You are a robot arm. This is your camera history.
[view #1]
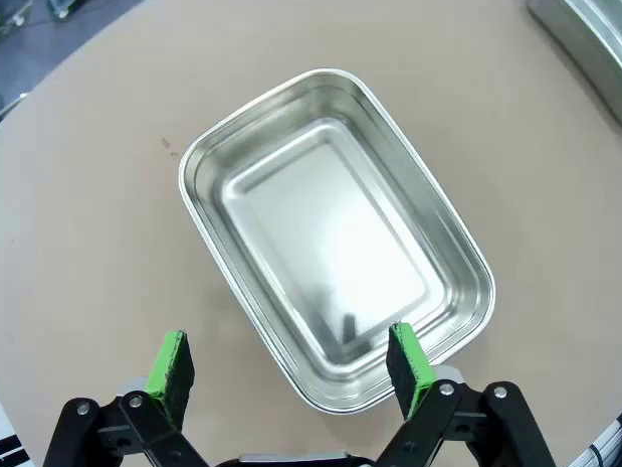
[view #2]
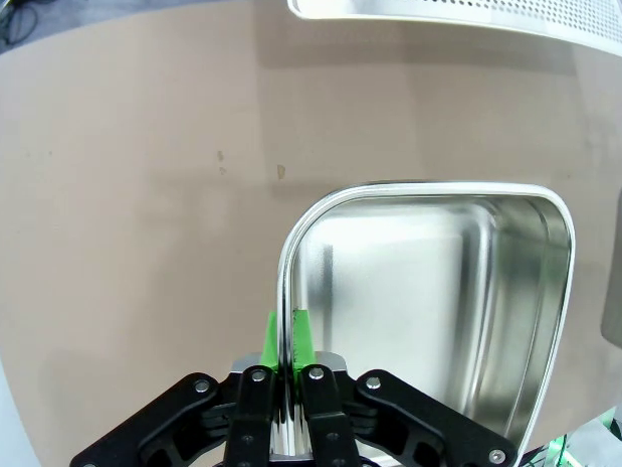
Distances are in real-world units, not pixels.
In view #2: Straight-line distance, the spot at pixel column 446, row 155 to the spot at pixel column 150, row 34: 0.328 m.
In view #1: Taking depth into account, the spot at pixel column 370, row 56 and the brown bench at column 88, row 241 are 0.269 m apart.
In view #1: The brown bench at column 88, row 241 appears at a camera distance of 0.260 m.
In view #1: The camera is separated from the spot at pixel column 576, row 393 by 0.218 m.
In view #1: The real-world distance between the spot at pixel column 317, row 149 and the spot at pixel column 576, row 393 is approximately 0.282 m.
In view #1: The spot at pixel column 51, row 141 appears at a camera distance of 0.275 m.
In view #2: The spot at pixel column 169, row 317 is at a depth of 0.329 m.
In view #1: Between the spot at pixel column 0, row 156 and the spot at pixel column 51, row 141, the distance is 0.086 m.
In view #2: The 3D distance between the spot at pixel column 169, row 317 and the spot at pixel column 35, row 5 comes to 1.767 m.
